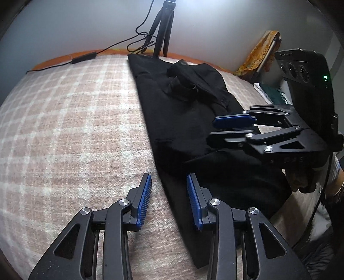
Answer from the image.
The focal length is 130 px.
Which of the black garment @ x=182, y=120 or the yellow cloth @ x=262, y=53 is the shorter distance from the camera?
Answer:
black garment
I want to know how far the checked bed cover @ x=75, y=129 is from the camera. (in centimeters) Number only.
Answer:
13.5
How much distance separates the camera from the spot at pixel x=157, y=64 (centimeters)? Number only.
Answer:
25.0
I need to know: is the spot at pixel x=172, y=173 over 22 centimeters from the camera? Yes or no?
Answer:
No
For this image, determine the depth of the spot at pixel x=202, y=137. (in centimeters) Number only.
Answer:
16.6
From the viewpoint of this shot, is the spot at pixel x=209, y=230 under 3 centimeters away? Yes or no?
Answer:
No
